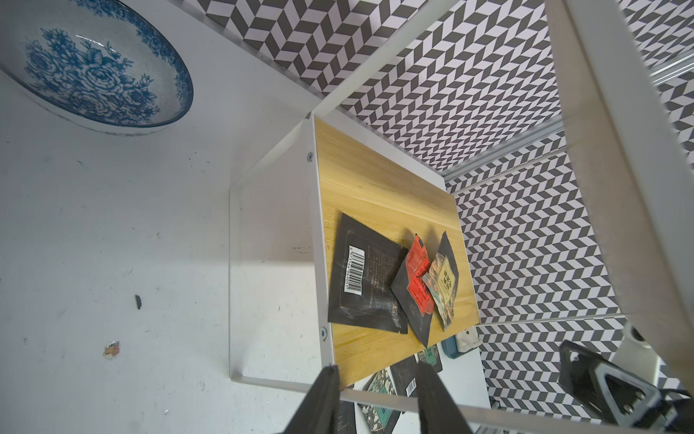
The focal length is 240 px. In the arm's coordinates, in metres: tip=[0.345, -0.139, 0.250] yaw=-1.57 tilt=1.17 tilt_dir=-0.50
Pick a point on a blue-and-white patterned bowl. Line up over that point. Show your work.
Blue-and-white patterned bowl: pixel (92, 60)
Spot straight below the gripper: (186, 364)
Gap right in the image ≈ -0.145 m
Gap up in the image ≈ 0.227 m
Image right, in the arm's axes = (cos(yaw), sin(yaw)) = (cos(-1.57), sin(-1.57)) = (0.001, -1.000)
Image up, in the arm's axes = (-sin(yaw), cos(yaw)) = (1.000, 0.001)
Move = gap right * image right + gap up * image up = -0.145 * (0.001, -1.000) + 0.227 * (1.000, 0.001) = (0.227, 0.145) m
Goal = tip + move = (0.345, -0.139) + (0.227, 0.145) = (0.572, 0.006) m
Distance to move = sqrt(0.227^2 + 0.145^2) = 0.269 m
Lined up to begin with (within 0.02 m)? 0.269 >= 0.02, so no
